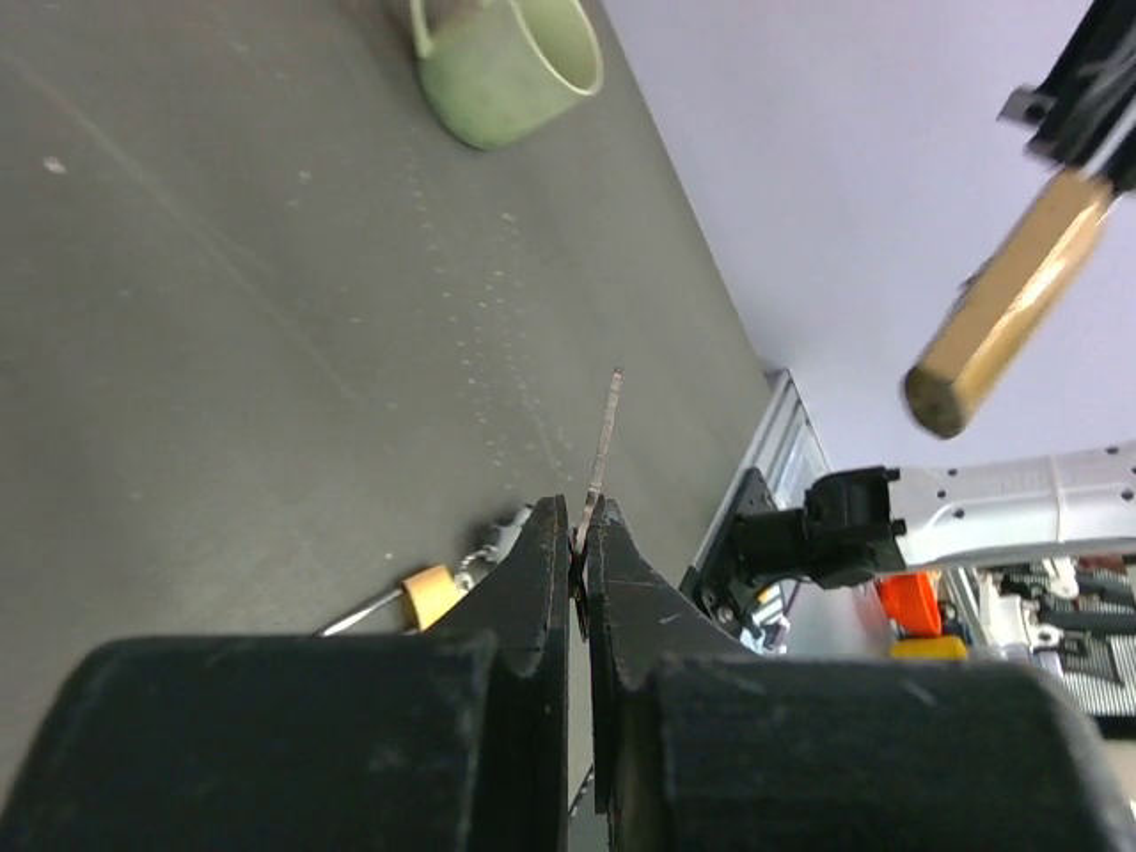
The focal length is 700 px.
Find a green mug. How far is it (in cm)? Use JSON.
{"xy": [506, 63], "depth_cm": 40.5}
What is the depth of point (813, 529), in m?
0.574
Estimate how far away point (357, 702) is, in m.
0.033
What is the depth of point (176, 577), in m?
0.264
